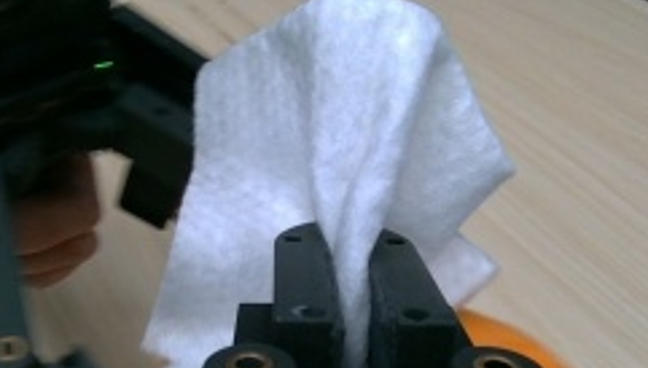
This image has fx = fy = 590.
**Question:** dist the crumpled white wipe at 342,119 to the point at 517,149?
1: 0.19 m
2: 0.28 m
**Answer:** 2

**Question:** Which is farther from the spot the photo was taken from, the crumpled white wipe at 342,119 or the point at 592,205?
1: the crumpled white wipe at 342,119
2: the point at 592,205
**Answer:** 2

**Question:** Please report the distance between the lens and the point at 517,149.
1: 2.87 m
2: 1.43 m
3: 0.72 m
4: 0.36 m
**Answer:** 4

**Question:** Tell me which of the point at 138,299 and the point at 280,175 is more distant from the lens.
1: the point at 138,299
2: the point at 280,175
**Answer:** 1

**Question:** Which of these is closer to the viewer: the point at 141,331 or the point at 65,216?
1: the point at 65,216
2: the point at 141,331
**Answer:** 1

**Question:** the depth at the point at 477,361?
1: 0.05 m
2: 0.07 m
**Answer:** 2

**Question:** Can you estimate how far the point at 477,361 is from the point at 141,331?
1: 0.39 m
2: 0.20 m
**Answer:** 2

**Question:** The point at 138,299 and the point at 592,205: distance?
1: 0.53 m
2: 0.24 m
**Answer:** 2

